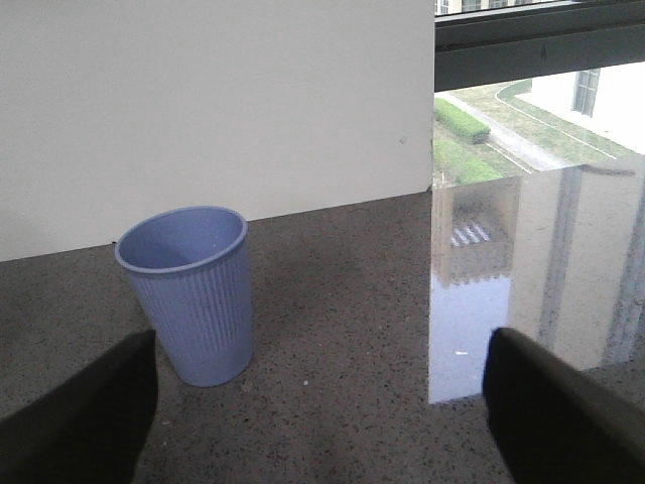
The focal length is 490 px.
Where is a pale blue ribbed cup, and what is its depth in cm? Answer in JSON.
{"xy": [173, 249], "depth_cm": 34.8}
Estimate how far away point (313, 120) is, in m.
0.513
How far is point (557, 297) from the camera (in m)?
0.396
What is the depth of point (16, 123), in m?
0.474
